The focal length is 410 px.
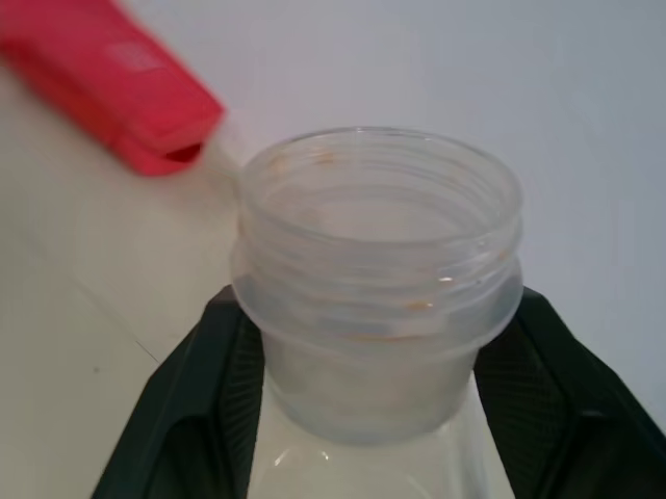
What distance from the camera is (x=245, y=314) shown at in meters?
0.074

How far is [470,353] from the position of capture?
75 mm

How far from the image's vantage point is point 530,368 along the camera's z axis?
67mm

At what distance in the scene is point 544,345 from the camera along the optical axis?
6.6 centimetres

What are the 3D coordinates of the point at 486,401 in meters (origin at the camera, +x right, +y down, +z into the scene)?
(0.029, 0.027, 0.074)

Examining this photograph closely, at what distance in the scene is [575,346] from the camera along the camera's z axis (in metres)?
0.065

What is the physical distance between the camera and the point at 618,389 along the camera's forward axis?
62 mm

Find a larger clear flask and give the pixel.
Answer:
(379,260)

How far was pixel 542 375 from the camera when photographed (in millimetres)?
64

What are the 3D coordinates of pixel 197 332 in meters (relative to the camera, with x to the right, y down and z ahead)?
(-0.021, 0.013, 0.068)

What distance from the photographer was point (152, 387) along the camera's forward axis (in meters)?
0.061
